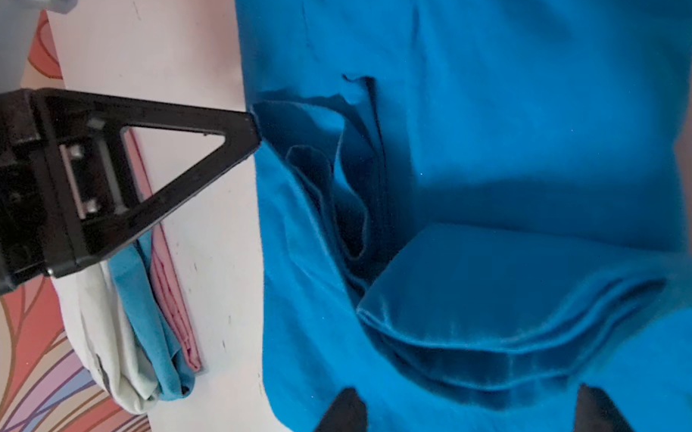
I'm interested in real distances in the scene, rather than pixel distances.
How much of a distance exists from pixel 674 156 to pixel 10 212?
0.233m

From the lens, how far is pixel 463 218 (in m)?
0.169

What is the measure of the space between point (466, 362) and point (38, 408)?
2.442 feet

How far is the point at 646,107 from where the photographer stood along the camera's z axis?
0.113 meters

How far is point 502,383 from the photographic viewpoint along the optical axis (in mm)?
139

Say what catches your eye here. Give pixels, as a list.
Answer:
- folded sleeve (513, 303)

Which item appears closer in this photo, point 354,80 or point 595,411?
point 595,411

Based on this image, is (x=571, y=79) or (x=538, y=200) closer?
(x=571, y=79)

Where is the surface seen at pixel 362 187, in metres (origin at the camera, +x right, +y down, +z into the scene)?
(0.008, -0.011, 0.209)

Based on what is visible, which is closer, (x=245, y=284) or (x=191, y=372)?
(x=245, y=284)

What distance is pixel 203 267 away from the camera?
1.479 feet

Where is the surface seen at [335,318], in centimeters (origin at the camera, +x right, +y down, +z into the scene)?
(-0.2, 4.4, 26.1)

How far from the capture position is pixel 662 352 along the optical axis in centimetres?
13.0

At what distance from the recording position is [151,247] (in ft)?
1.679

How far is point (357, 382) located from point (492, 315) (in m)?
0.142

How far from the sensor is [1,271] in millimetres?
212

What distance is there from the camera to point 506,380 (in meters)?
0.138

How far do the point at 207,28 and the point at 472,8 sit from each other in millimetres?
239
